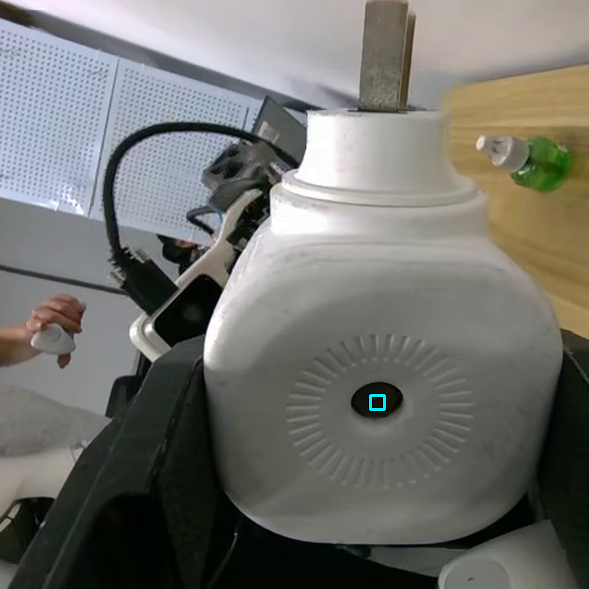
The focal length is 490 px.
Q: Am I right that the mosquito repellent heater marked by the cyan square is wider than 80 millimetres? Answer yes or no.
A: No.
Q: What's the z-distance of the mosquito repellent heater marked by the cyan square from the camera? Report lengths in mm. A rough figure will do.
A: Around 79 millimetres.
